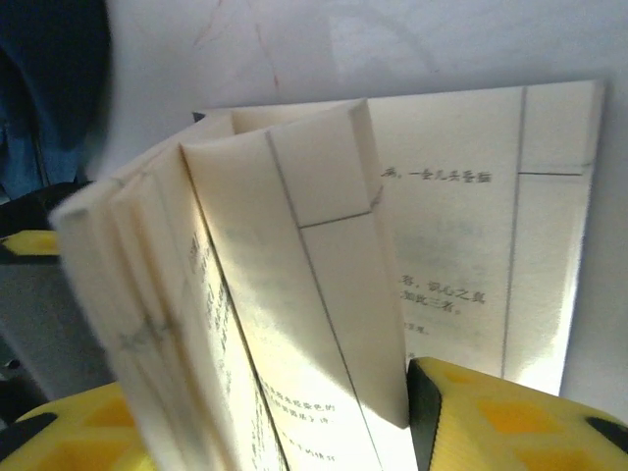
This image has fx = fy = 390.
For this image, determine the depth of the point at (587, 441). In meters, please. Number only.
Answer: 0.057
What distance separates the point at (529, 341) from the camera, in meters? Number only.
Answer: 0.099
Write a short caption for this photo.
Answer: An open book with Chinese text stands with its pages lifted between yellow gripper fingers.
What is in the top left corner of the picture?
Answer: something dark blue, like fabric
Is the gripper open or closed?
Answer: open
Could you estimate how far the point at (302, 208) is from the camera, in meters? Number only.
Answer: 0.069
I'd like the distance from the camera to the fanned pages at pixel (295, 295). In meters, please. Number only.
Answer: 0.076
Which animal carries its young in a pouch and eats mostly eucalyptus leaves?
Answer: The koala carries its young in a pouch and eats mostly eucalyptus leaves.
